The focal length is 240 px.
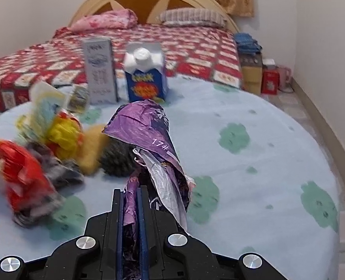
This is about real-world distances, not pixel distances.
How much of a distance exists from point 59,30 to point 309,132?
249.3cm

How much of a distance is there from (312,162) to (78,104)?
0.403 m

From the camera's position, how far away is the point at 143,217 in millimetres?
90

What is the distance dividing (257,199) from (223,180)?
45 mm

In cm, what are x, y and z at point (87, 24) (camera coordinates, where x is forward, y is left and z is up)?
(207.2, 78.7, 112.5)

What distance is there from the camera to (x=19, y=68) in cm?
89.1

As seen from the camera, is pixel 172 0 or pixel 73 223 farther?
pixel 172 0

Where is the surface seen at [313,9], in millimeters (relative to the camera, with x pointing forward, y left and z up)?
(1603, -1259, 1062)

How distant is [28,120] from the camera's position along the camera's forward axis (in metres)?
0.228

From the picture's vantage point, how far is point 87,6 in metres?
2.407

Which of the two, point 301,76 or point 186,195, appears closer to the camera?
point 186,195

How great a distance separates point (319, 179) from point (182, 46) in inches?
37.67

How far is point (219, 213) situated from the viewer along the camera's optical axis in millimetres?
218

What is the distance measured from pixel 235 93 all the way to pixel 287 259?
1.164ft

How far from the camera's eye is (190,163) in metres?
0.292

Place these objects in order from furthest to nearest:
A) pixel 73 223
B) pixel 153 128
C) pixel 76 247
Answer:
1. pixel 73 223
2. pixel 153 128
3. pixel 76 247

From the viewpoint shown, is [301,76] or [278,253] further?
[301,76]

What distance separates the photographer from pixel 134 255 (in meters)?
0.090

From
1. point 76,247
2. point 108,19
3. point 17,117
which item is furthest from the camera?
point 108,19

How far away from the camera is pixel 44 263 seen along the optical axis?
0.061m

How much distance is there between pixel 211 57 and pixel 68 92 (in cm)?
58.8

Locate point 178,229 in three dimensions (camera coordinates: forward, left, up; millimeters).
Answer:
(88, -3, -34)

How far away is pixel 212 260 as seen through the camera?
0.065 m
